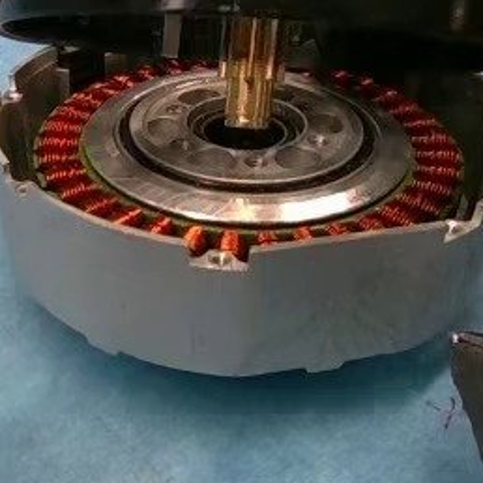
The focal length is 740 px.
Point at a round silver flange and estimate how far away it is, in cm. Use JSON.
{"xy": [328, 160], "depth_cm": 11.9}
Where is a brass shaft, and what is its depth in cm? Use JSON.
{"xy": [249, 66], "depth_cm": 11.7}
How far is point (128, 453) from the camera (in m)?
0.118
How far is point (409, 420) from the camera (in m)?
0.121
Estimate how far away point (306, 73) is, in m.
0.154
